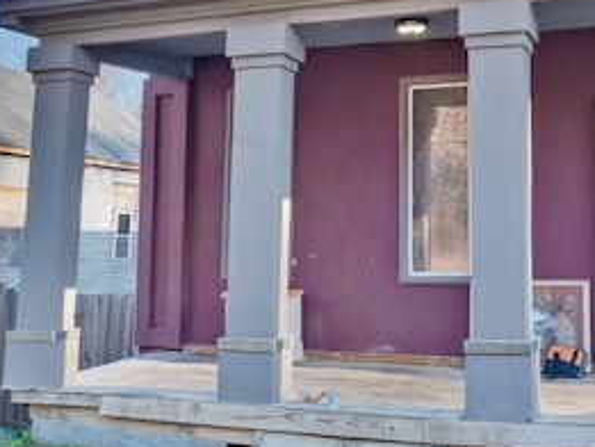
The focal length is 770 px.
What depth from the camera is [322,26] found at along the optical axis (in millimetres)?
5232

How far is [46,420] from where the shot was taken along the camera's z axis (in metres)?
5.88

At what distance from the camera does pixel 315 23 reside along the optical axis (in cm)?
507

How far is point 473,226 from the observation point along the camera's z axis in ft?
14.2

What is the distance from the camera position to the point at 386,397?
16.5 feet

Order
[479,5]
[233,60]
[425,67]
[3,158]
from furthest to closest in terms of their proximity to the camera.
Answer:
[3,158], [425,67], [233,60], [479,5]

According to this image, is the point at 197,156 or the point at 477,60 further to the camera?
the point at 197,156

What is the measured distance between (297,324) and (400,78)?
2.23 meters

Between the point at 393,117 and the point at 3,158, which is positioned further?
the point at 3,158

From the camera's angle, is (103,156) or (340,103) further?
(103,156)

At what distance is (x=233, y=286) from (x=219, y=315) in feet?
6.99

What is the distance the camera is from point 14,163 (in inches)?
588

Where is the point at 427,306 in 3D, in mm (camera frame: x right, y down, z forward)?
(1068, 673, 6311)

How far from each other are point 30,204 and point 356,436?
9.27ft

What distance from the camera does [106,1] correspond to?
5.62 metres

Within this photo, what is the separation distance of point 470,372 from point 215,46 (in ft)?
11.9

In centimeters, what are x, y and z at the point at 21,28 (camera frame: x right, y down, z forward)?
(-195, -143, 598)

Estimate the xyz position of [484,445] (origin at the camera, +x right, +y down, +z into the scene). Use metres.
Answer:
(1.01, 1.19, 4.18)

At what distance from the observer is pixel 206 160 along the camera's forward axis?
23.8ft

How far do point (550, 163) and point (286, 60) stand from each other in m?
2.26

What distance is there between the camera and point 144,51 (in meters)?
6.57

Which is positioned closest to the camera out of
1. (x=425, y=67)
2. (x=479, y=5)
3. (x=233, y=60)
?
(x=479, y=5)

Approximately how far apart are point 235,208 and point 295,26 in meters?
1.26
